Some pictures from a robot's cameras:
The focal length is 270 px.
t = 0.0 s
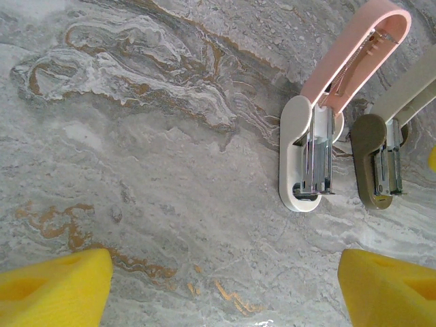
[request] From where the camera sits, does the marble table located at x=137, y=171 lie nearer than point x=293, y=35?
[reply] yes
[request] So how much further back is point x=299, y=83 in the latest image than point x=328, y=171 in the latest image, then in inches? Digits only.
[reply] 1.1
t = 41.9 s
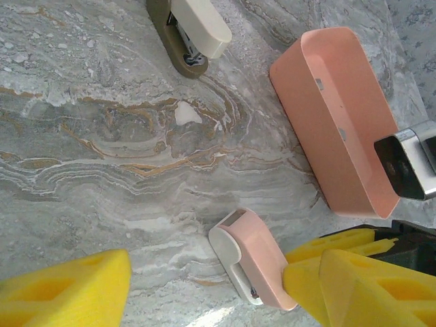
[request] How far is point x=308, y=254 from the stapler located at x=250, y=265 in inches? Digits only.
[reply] 1.7
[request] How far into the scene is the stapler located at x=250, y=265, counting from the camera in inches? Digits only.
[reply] 6.2
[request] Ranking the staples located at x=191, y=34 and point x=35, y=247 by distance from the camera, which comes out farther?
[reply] staples located at x=191, y=34
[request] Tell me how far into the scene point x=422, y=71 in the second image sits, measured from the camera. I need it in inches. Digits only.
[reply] 23.4
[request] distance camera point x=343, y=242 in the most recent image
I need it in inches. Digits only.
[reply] 6.8
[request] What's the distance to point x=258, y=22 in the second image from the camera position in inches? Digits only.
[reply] 10.5
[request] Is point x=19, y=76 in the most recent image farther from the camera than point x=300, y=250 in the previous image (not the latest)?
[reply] no
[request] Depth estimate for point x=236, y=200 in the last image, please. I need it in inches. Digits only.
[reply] 7.8
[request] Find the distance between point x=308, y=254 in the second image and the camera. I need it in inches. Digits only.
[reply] 6.9
